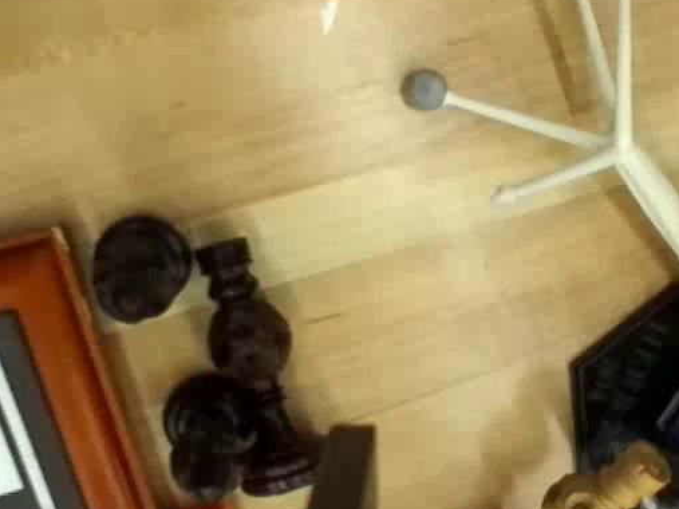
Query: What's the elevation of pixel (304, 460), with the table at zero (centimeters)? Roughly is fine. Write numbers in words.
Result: Three centimetres.
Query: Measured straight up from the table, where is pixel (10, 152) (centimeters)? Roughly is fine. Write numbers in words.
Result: Zero centimetres.
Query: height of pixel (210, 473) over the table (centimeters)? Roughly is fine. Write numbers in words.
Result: Five centimetres.
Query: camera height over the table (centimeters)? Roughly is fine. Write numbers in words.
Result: Thirty-one centimetres.
